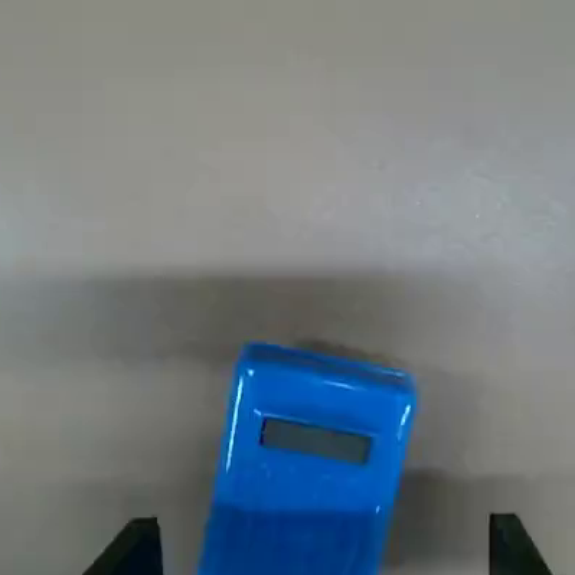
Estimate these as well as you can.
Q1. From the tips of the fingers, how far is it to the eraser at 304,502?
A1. roughly 9 millimeters

